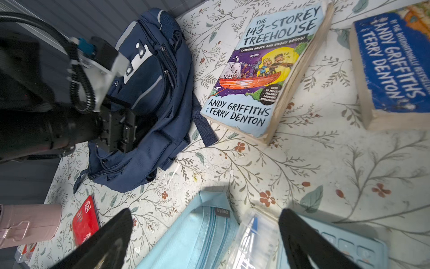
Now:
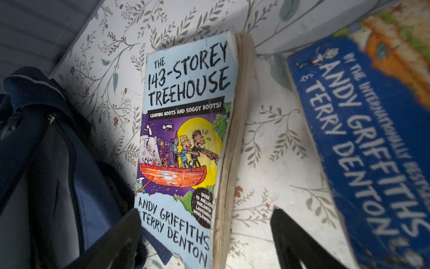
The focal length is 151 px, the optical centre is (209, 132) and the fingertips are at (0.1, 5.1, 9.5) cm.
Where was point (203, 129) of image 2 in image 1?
[286, 52]
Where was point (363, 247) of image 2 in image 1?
[380, 102]
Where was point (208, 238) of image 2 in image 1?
[270, 109]
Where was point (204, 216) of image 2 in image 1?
[269, 99]
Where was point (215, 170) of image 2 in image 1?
[288, 72]
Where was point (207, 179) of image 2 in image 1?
[279, 78]
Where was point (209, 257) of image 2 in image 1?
[267, 119]
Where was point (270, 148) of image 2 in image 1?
[324, 80]
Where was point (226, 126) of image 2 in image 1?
[305, 47]
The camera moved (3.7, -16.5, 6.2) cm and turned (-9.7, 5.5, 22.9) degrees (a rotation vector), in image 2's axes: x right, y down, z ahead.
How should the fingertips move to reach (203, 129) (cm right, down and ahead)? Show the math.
Match in image 1: (286, 52)
Lens distortion: small
With the camera's turn undone = (286, 52) rotated by (9.7, -5.5, -22.9) degrees = (232, -4)
Shift in y = -4 - 129 = -133 px
Pixels from centre = -4 - 132 = -136 px
Depth = (focal length * move down - pixels from centre * move ahead) / shift = (151 * (-16.5) - (-136) * 6.2) / (-133) = (-2491.5 - (-843.2)) / (-133) = -1648.3 / (-133) = 12.4 cm
Right of the camera = (x - centre x) * depth / focal length = (203 - 209) * 12.4 / 151 = -0.5 cm
Down from the camera = (y - centre y) * depth / focal length = (129 - 132) * 12.4 / 151 = -0.2 cm
From the fingertips = (right, down, depth) - fingertips = (-0.5, -0.2, 12.4) - (0.1, 5.1, 9.5) = (-0.6, -5.3, 2.9) cm
Between the fingers? no
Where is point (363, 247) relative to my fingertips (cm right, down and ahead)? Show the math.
Match in image 1: (380, 102)
Lens distortion: small
With the camera's turn undone = (380, 102) rotated by (9.7, -5.5, -22.9) degrees = (334, 17)
Shift in y = 17 - 247 = -230 px
Pixels from centre = 17 - 132 = -115 px
Depth = (focal length * move down - pixels from centre * move ahead) / shift = (151 * (-16.5) - (-115) * 6.2) / (-230) = (-2491.5 - (-713)) / (-230) = -1778.5 / (-230) = 7.7 cm
Right of the camera ~ 7.9 cm
Down from the camera ~ 5.5 cm
From the fingertips = (right, down, depth) - fingertips = (7.9, 5.5, 7.7) - (0.1, 5.1, 9.5) = (7.8, 0.4, -1.8) cm
Between the fingers? no
